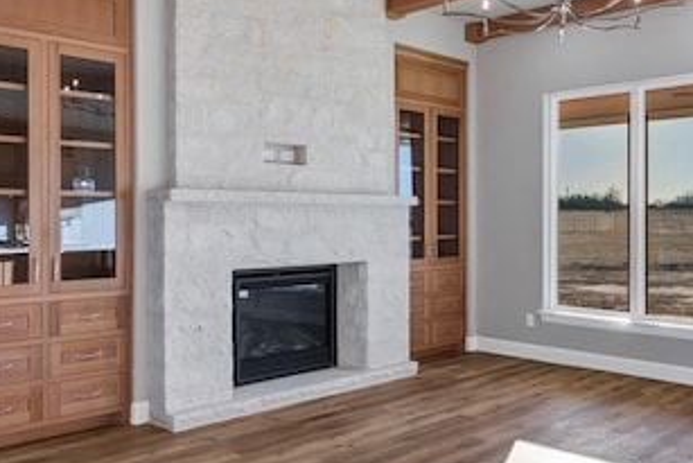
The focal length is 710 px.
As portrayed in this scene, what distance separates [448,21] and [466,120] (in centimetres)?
97

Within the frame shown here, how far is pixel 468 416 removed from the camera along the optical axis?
4686mm

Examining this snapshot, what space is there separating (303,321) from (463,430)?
1848 mm

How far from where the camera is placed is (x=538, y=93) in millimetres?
6464

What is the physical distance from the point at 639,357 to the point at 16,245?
4.60 m

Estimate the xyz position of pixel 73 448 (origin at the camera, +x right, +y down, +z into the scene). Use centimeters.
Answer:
(-155, 126, 439)

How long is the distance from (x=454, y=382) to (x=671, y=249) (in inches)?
83.4

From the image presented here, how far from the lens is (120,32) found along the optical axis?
15.9 feet

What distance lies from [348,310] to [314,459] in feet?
6.76

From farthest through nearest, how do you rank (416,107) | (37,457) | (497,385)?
(416,107) → (497,385) → (37,457)

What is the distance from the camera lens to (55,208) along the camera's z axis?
461 centimetres

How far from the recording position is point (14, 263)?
448cm

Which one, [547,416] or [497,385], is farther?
[497,385]

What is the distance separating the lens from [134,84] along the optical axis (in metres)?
4.88

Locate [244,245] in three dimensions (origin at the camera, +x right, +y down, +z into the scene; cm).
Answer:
(-68, 10, 514)

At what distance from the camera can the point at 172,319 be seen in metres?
4.78

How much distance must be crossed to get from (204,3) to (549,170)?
332cm

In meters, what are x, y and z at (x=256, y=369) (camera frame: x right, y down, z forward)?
(-0.64, 1.04, 5.46)

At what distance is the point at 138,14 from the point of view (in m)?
4.88

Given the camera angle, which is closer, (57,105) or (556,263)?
(57,105)

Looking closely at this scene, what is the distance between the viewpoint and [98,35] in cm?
477

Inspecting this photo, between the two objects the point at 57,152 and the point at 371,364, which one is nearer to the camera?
the point at 57,152

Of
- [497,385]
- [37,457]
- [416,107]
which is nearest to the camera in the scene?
[37,457]
